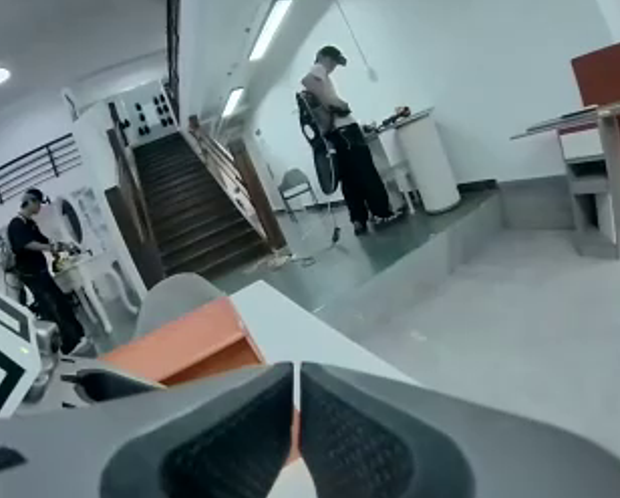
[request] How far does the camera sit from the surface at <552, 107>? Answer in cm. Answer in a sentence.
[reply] The surface at <552, 107> has a depth from the camera of 148.9cm.
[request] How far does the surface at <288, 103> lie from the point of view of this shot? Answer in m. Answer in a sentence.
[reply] The depth of the surface at <288, 103> is 4.347m.
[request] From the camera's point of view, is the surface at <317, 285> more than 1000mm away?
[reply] yes
